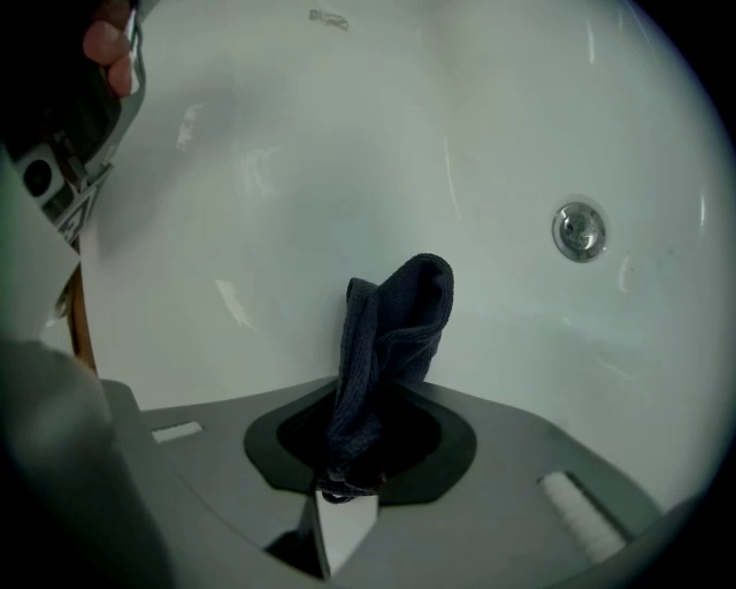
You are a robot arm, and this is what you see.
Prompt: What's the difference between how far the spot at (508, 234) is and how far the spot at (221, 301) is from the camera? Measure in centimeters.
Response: Approximately 4.4 centimetres.

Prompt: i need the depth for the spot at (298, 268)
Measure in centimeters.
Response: About 12.9 centimetres from the camera.

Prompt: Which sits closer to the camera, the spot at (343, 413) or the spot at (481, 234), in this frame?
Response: Should be the spot at (343, 413).

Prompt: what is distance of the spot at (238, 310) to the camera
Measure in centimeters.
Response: I'd estimate 11.8 centimetres.

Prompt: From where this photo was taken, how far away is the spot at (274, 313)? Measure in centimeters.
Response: I'd estimate 12.6 centimetres.

